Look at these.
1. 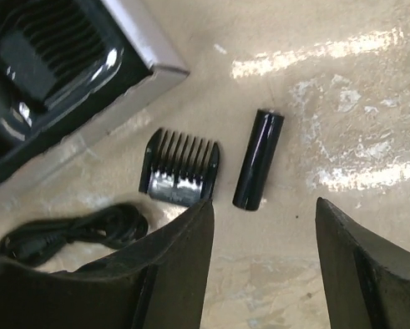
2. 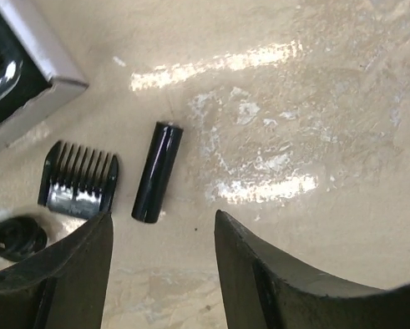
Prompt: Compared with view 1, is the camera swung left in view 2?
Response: No

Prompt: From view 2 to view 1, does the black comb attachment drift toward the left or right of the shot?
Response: Right

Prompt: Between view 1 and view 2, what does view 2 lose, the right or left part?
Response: Left

